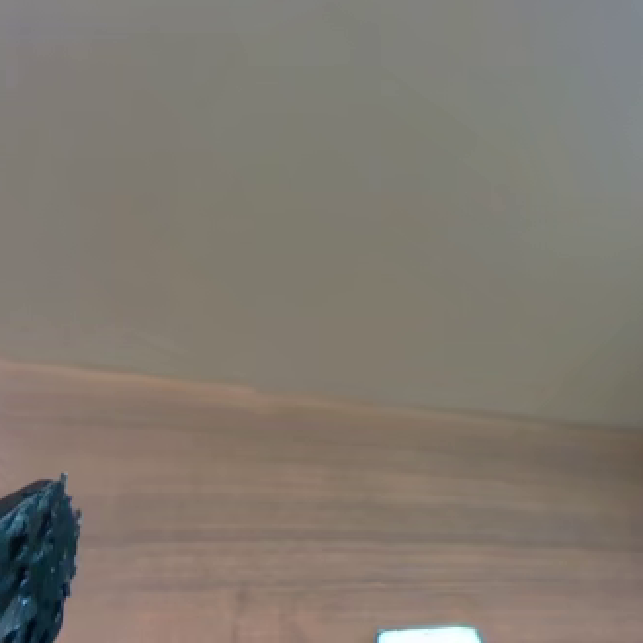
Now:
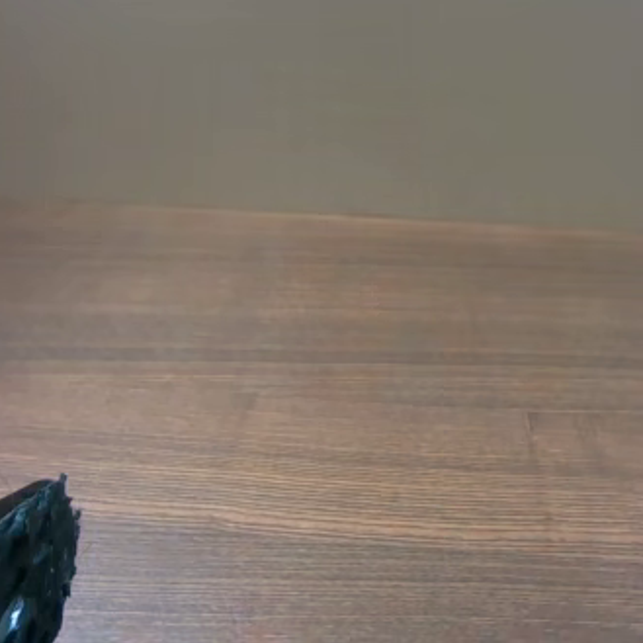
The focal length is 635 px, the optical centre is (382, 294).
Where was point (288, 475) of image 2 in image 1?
out of view
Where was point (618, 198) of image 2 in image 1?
[345, 371]
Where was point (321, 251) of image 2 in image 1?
[43, 408]
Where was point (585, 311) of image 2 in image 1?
[304, 483]
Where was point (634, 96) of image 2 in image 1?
[360, 287]
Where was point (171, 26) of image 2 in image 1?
out of view
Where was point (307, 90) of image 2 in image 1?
[51, 243]
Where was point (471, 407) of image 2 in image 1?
[181, 590]
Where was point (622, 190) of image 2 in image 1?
[348, 364]
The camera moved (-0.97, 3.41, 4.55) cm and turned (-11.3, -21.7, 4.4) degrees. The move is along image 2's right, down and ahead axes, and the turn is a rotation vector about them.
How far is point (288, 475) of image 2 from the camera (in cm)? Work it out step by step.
In image 1: out of view, so can't triangulate
Estimated depth ≈ 33.2 cm
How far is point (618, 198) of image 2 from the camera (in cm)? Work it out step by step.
In image 1: (345, 371)
Lens distortion: small
Corrected for the turn = (345, 371) rotated by (11.3, 21.7, -4.4) degrees = (594, 238)
Disparity in y = 238 - 198 = 40 px
Pixels from centre = 238 - 294 = -56 px
Depth = (focal length × move down - pixels from centre × move ahead) / disparity = (635 × 3.41 - (-56) × 4.55) / 40 = (2165.35 - (-254.8)) / 40 = 2420.15 / 40 = 60.5 cm
